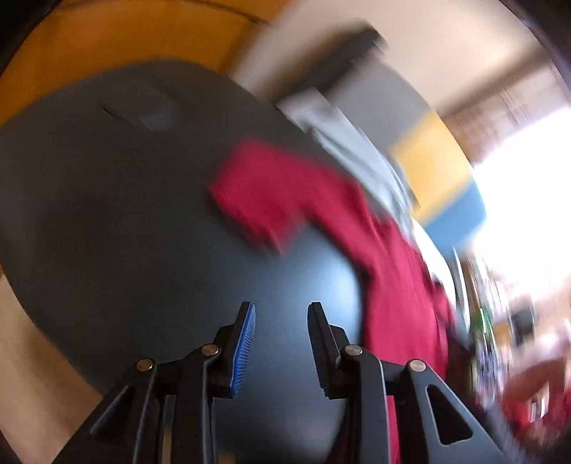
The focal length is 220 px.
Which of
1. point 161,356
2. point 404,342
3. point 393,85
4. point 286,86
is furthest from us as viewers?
point 286,86

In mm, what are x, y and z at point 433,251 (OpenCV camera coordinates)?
(746, 13, 897)

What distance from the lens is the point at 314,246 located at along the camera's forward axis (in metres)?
0.287

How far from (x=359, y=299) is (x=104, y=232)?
12.34 inches

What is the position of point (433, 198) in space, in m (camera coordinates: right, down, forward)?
(0.791, -0.264, 0.928)

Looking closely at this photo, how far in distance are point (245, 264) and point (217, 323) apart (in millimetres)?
66

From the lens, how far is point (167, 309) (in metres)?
0.156

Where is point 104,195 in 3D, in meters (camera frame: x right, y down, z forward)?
(-0.169, -0.052, 0.157)

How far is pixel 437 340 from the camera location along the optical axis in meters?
0.374

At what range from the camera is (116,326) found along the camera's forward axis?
125 mm

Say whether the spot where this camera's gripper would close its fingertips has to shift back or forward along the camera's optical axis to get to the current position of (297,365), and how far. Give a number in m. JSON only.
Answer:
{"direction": "forward", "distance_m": 0.065}

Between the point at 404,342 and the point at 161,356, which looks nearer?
the point at 161,356

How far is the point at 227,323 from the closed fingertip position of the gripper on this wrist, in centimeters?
7.3

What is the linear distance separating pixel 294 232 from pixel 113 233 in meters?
0.204

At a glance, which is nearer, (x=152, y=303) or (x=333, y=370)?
(x=333, y=370)

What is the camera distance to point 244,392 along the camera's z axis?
156mm

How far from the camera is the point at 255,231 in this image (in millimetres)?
242

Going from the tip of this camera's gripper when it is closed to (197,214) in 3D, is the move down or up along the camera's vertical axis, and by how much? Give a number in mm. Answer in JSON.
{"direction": "up", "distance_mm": 70}

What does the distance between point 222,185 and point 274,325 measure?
16.7cm

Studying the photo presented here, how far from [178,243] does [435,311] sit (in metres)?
0.530

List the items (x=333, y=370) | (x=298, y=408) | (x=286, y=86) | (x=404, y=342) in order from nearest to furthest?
(x=333, y=370) < (x=298, y=408) < (x=404, y=342) < (x=286, y=86)

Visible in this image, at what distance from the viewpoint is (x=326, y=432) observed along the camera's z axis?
0.172 metres

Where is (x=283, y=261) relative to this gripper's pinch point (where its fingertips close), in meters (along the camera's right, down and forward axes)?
(0.003, -0.021, 0.116)

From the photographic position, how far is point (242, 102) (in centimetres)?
37.0

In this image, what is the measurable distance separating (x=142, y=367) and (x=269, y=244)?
194mm

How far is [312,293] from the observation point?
9.81 inches

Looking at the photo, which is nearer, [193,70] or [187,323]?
[187,323]
